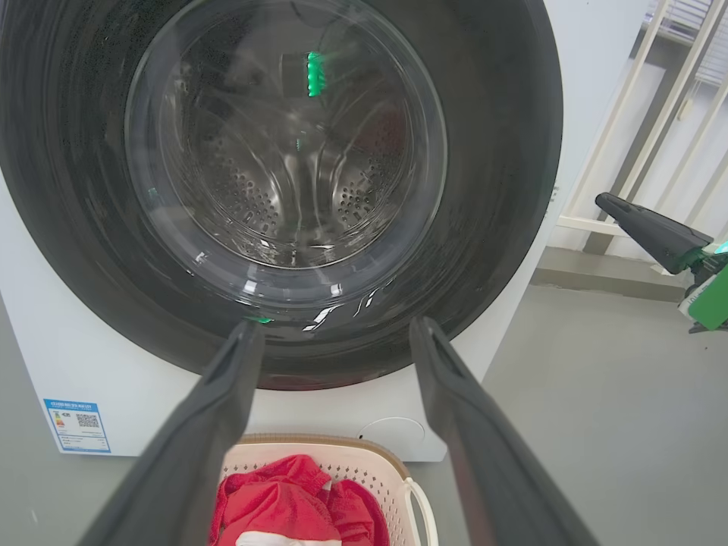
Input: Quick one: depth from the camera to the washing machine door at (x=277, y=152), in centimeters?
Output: 39.1 centimeters.
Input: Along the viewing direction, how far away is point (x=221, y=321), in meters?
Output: 0.398 meters.
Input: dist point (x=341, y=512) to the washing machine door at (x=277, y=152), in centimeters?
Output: 44.1 centimeters.
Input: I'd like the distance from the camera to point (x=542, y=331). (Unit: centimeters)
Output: 112.4 centimeters.
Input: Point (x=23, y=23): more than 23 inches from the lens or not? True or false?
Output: False.
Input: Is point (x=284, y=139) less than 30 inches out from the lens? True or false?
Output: True.
